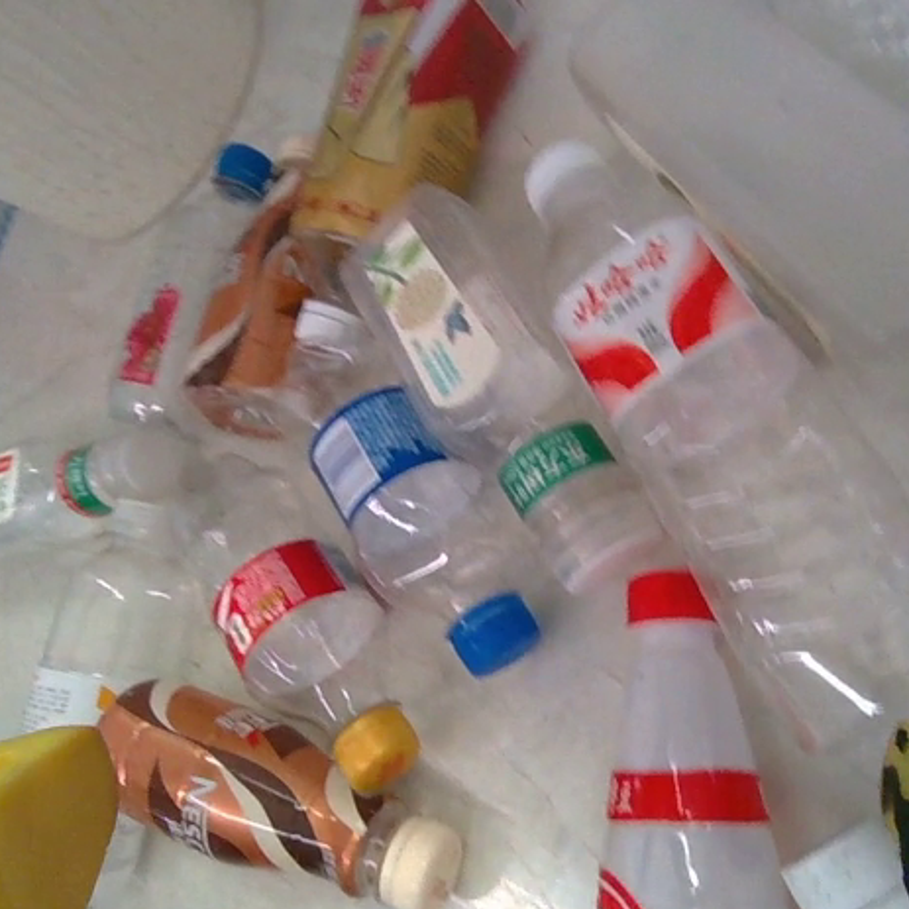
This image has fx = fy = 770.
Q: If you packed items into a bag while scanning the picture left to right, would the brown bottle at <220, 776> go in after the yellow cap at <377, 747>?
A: No
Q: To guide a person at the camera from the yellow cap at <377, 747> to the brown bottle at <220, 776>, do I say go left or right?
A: Left
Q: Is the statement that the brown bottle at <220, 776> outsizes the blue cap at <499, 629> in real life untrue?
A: No
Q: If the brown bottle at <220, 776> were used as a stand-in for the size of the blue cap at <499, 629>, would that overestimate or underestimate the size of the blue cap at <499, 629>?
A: Overestimate
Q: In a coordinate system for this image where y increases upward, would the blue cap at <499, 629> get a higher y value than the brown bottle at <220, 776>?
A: Yes
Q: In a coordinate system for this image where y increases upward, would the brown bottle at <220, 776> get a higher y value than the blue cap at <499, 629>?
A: No
